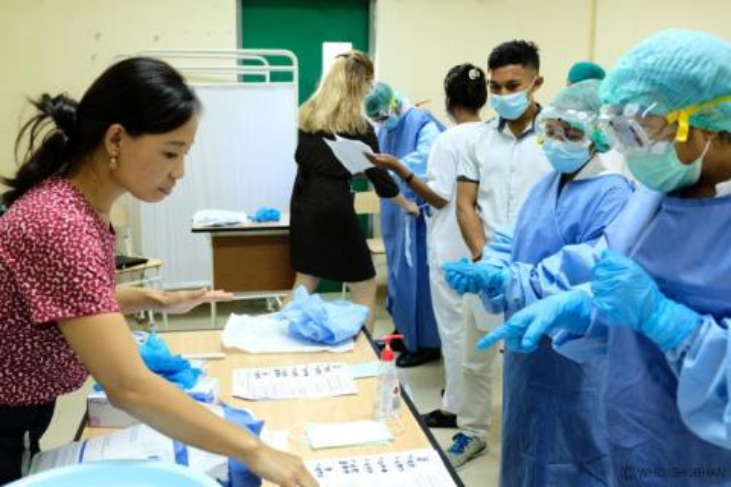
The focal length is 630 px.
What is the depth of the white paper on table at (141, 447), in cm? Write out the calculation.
Endpoints: (37, 453), (228, 460)
True size ≈ 33.9 cm
Apparent size = √((228 − 37)² + (460 − 453)²) = 191 px
Distance = focal length × true size ÷ apparent size = 630 × 33.9 ÷ 191 = 111.8 cm
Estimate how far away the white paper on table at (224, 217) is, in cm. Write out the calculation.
Endpoints: (192, 218), (248, 216)
True size ≈ 31.1 cm
Apparent size = √((248 − 192)² + (218 − 216)²) = 56 px
Distance = focal length × true size ÷ apparent size = 630 × 31.1 ÷ 56 = 349.9 cm
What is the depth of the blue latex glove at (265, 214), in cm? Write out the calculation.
Endpoints: (250, 216), (281, 214)
True size ≈ 17.9 cm
Apparent size = √((281 − 250)² + (216 − 214)²) = 31 px
Distance = focal length × true size ÷ apparent size = 630 × 17.9 ÷ 31 = 363.8 cm
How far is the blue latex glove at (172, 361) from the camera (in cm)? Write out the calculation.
Endpoints: (137, 335), (198, 382)
True size ≈ 17.6 cm
Apparent size = √((198 − 137)² + (382 − 335)²) = 77 px
Distance = focal length × true size ÷ apparent size = 630 × 17.6 ÷ 77 = 144.0 cm
